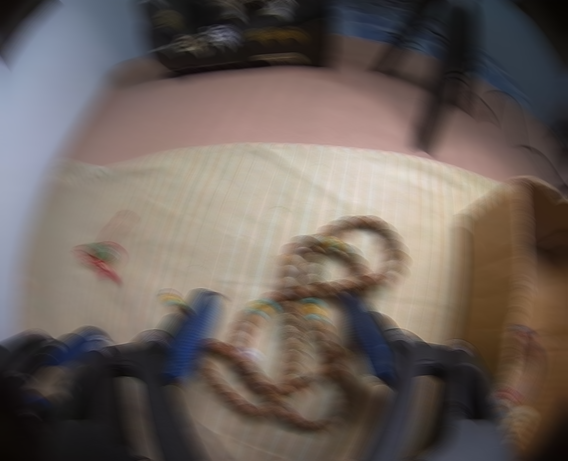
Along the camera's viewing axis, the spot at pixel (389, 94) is 0.167 metres out.
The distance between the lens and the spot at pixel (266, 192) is 0.138 metres.
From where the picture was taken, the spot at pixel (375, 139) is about 0.147 metres away.
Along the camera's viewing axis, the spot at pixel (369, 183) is 0.131 metres out.
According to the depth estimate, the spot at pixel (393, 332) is 0.074 metres from the camera.
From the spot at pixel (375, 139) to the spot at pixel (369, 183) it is 0.047 metres.
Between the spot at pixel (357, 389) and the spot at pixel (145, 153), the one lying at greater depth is the spot at pixel (145, 153).
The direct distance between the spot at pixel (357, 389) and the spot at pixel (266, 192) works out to 0.131 metres.
